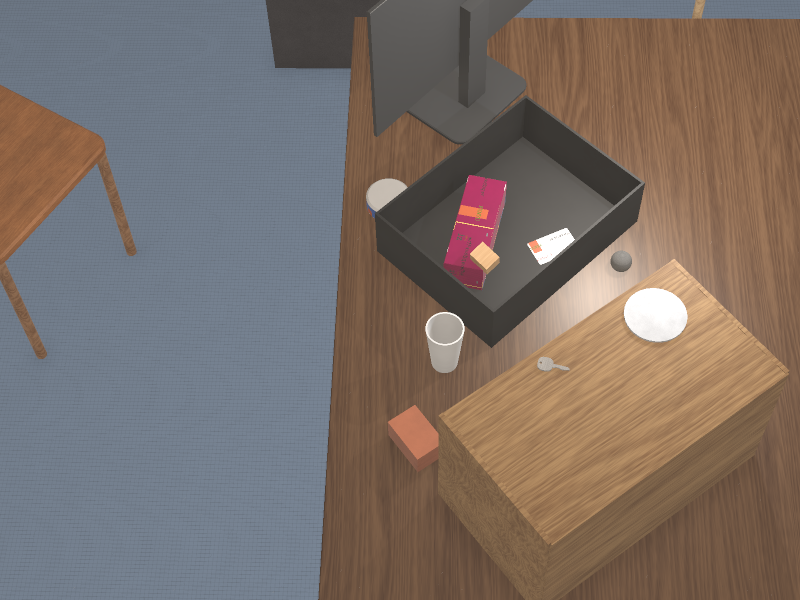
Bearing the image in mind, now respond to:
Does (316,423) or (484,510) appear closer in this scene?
(484,510)

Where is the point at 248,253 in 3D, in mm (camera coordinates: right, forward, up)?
(-412, 3776, 126)

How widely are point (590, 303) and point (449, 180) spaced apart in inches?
14.18

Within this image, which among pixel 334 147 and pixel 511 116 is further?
pixel 334 147

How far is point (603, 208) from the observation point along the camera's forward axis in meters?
2.663

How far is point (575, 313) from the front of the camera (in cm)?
253.9

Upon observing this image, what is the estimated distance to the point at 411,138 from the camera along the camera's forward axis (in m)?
2.770

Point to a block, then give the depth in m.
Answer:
[484, 258], 2.491 m

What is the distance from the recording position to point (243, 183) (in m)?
3.906

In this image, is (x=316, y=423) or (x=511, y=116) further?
(x=316, y=423)

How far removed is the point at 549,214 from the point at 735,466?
61.0 cm

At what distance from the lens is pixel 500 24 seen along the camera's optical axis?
2757mm

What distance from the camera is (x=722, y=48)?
2.882 meters

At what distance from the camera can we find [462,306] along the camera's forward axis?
8.156 ft

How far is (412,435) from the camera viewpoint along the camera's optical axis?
7.732 ft

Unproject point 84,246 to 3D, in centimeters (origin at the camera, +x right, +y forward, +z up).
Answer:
(-86.4, 380.0, 14.6)

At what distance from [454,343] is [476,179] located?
39.3 cm

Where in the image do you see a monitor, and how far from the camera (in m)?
(430, 54), 2.601 m

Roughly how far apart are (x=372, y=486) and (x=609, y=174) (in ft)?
2.461
